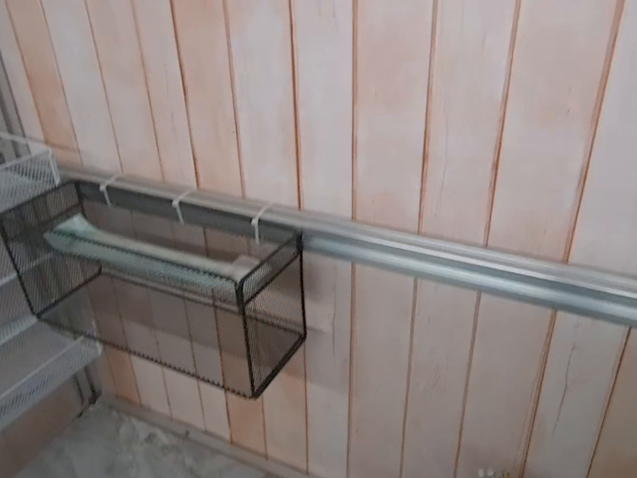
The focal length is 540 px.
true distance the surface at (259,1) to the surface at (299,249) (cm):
23.0
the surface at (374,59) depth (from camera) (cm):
50.7
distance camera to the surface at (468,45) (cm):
46.1
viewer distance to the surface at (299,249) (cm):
57.9
